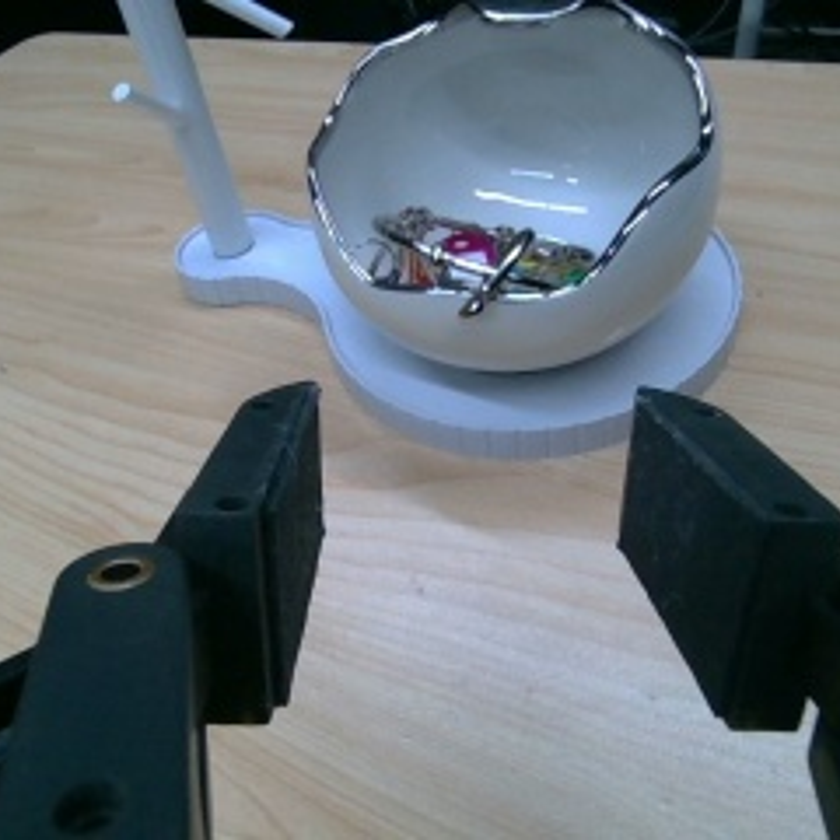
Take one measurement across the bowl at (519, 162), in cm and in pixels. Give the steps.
True size ≈ 12.5 cm
Edge pixels: (313, 199), (715, 177)
Size in pixels = √((715 - 313)² + (199 - 177)²) = 403 px
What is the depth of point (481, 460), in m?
0.27
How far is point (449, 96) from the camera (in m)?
0.28
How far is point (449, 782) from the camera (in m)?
0.20
